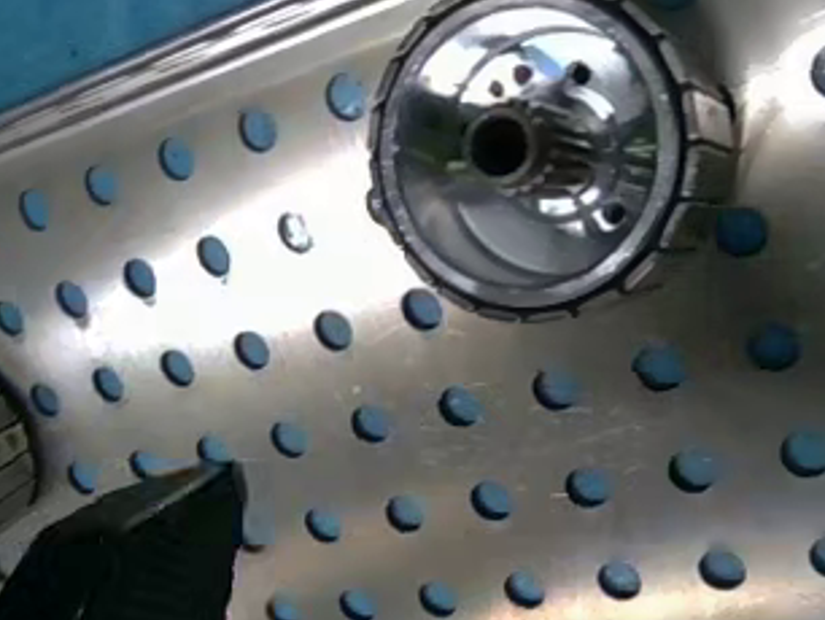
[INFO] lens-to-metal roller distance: 14.1 centimetres
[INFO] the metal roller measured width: 4.7 centimetres
